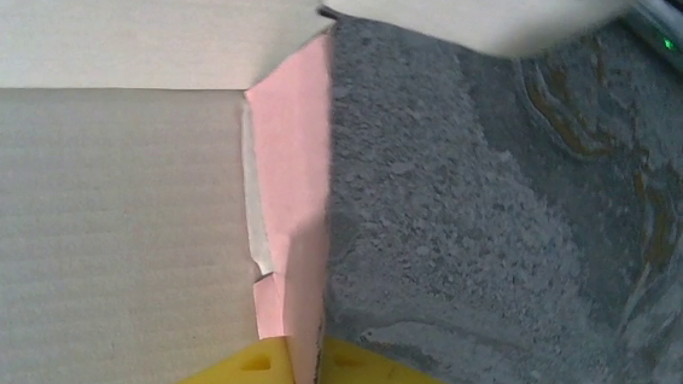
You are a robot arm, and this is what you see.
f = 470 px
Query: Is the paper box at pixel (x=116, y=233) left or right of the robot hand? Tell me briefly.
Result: Looks like left.
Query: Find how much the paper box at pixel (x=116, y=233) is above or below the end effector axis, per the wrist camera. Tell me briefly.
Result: Jog 2.4 cm up.
